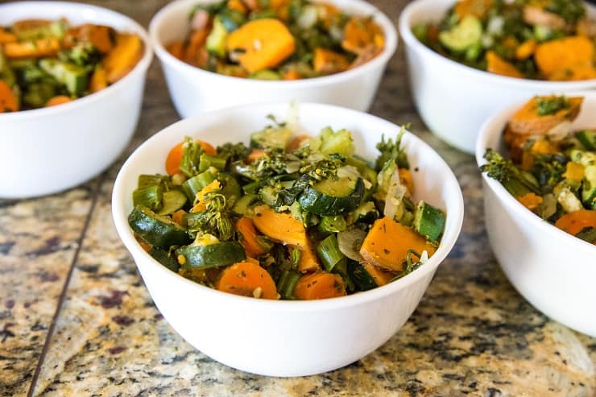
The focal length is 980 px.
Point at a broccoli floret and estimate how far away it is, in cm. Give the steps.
Position in the image: (509, 175)
Edge pixels: (484, 157), (540, 194)
Size in the image = sqrt((540 - 484)^2 + (194 - 157)^2) = 67 px
Real size ≈ 2.9 cm
Depth = focal length * real size / size in the image = 980 * 2.9 / 67 = 42.4 cm
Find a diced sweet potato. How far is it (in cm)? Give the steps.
Position in the image: (391, 244)
Edge pixels: (360, 248), (431, 244)
Size in the image = sqrt((431 - 360)^2 + (248 - 244)^2) = 71 px
Real size ≈ 2.9 cm
Depth = focal length * real size / size in the image = 980 * 2.9 / 71 = 40.0 cm
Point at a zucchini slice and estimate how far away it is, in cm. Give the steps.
Position in the image: (211, 254)
Edge pixels: (176, 256), (244, 252)
Size in the image = sqrt((244 - 176)^2 + (256 - 252)^2) = 68 px
Real size ≈ 2.6 cm
Depth = focal length * real size / size in the image = 980 * 2.6 / 68 = 37.5 cm
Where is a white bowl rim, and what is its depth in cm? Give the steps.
Position in the image: (293, 305)
Edge pixels: (112, 216), (455, 242)
Size in the image = sqrt((455 - 112)^2 + (242 - 216)^2) = 344 px
Real size ≈ 13.1 cm
Depth = focal length * real size / size in the image = 980 * 13.1 / 344 = 37.3 cm
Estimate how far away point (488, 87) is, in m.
0.509
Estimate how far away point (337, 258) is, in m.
0.393
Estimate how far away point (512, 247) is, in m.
0.427
